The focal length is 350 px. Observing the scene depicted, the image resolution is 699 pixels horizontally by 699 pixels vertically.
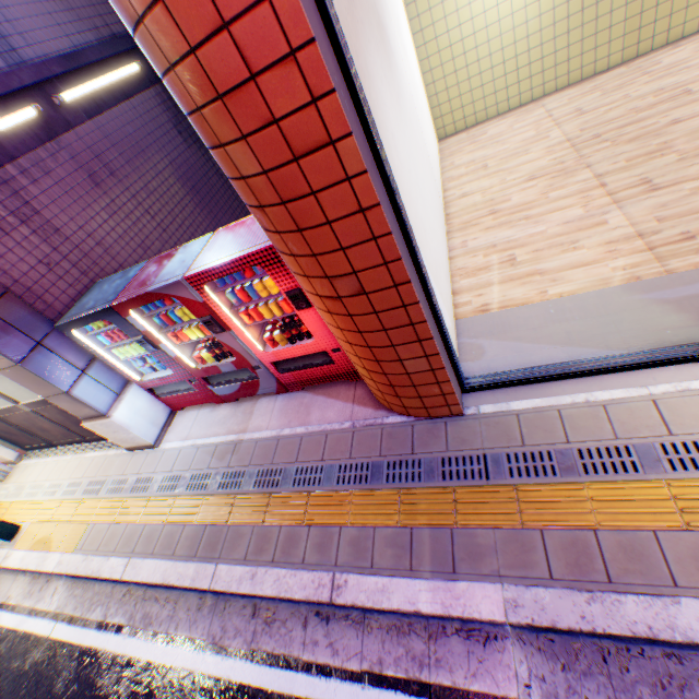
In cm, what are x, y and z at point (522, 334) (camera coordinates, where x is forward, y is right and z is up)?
(387, 192, 16)

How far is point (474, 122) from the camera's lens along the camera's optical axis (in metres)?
8.01

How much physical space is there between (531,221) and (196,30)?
16.0 feet

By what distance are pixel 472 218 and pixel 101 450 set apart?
290 inches

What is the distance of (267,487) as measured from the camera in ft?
13.1

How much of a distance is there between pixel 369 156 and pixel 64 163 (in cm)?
545

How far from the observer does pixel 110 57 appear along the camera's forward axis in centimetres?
602

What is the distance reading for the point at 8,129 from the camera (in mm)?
4473

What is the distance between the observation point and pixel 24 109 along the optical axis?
15.4 ft

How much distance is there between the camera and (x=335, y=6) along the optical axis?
1.99 m

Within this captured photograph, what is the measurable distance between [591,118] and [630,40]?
217 centimetres

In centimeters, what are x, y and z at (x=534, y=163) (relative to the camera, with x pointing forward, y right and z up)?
(604, 320, 322)

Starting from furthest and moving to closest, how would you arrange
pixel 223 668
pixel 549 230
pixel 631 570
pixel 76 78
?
1. pixel 76 78
2. pixel 549 230
3. pixel 223 668
4. pixel 631 570

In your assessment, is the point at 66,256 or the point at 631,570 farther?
the point at 66,256

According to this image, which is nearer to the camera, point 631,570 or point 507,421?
point 631,570

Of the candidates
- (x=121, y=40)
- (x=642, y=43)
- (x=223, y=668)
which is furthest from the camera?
(x=642, y=43)

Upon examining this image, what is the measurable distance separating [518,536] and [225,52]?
11.6 feet

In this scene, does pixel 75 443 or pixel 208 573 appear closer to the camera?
pixel 208 573

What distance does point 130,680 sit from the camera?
3445 mm

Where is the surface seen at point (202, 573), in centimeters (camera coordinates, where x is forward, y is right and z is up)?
(363, -153, -233)

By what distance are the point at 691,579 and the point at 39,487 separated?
8439 mm

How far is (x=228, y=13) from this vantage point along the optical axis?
1.47 m

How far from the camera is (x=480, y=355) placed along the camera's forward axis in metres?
3.93
